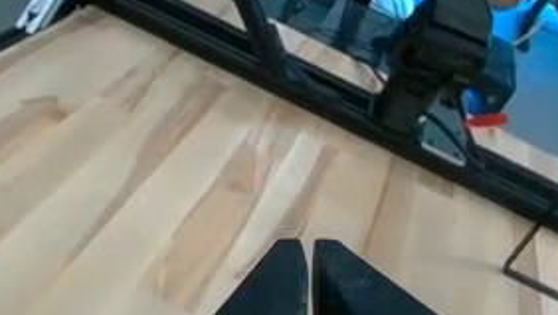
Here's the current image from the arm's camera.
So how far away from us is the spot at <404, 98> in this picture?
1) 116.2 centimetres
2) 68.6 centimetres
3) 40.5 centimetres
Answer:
2
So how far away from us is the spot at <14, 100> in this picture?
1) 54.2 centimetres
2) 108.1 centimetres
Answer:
1
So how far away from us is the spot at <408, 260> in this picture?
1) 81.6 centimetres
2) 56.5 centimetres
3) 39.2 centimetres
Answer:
2
